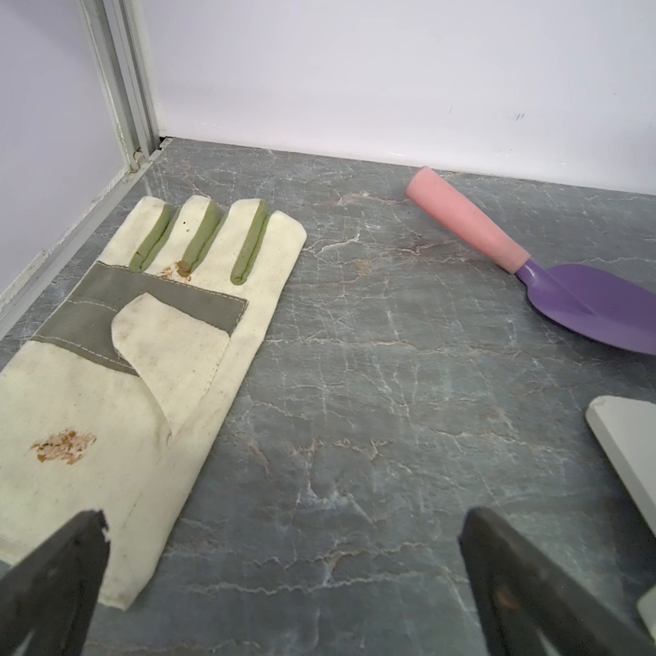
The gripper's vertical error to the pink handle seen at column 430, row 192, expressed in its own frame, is 4.4 cm up.
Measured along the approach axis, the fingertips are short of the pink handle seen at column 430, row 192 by 23.4 cm.
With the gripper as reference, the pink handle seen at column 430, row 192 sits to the right.
